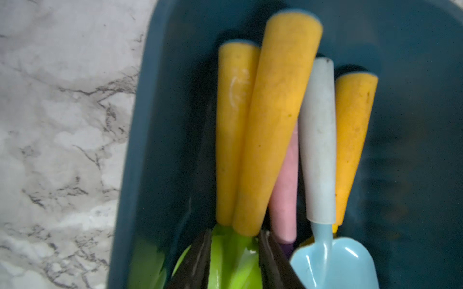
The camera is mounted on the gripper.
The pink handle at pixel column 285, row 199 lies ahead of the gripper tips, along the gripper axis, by 1.4 cm.
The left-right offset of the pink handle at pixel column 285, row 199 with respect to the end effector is 3.2 cm right.
